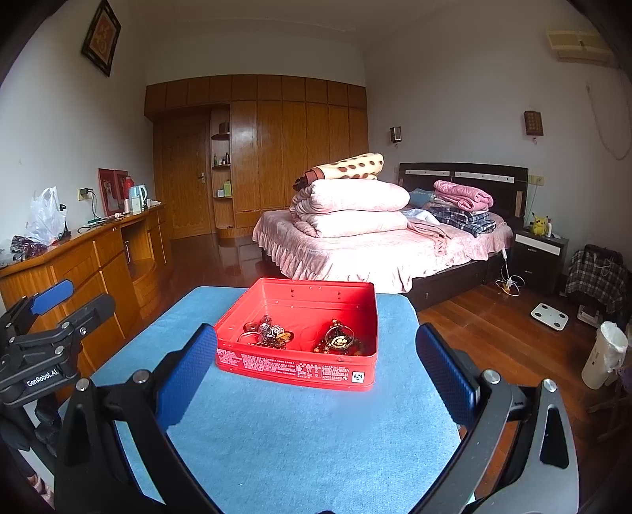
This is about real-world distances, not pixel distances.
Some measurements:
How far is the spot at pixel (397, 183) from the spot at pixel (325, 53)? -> 2.58 m
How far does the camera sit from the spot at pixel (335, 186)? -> 1.23 m
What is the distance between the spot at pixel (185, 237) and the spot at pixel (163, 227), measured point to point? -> 1.57 m
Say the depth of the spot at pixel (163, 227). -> 2.16 m
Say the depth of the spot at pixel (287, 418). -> 0.26 m
